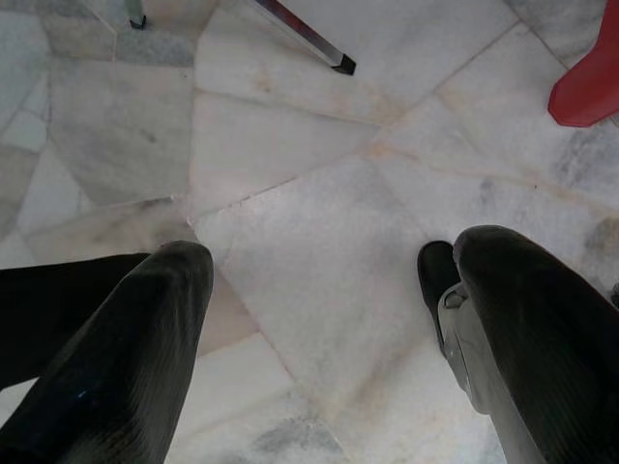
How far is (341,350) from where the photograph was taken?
64.3 centimetres

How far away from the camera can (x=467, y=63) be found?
0.62 m

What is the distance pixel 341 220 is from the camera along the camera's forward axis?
0.65 metres

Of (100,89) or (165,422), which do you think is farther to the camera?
(100,89)

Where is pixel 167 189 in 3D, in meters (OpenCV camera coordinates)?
(-0.258, -0.073, 0.707)

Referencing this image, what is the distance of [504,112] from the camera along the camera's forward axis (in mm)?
608

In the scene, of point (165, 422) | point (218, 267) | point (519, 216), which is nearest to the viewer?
point (165, 422)

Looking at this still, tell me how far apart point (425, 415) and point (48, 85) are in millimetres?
910

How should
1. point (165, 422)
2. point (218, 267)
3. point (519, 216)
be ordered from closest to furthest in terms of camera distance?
point (165, 422)
point (519, 216)
point (218, 267)

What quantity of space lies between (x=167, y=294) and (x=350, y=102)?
624 mm

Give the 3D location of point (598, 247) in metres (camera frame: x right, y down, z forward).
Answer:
(0.429, 0.026, 0.585)

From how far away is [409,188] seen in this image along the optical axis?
63.0 cm

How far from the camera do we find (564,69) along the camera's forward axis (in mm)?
594

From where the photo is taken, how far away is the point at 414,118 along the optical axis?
2.067ft

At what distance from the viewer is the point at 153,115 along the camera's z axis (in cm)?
71.5

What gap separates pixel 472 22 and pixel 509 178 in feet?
0.83

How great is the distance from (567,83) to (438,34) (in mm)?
204

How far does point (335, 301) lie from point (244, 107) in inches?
14.31

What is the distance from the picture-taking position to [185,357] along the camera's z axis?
3.21 inches

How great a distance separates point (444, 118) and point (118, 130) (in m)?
0.58

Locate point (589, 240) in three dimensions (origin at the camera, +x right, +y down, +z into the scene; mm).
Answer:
(418, 14, 588)

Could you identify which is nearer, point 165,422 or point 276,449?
point 165,422

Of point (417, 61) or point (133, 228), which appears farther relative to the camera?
point (133, 228)
